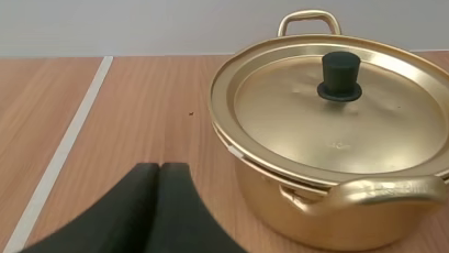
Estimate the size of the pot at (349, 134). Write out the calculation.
Physical size: about 15.8 cm
Edges: (215, 77), (446, 193)
Size in the image = sqrt((446 - 215)^2 + (193 - 77)^2) = 258 px
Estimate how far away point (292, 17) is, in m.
0.355
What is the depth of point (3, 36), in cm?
49.3
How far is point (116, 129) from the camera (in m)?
0.377
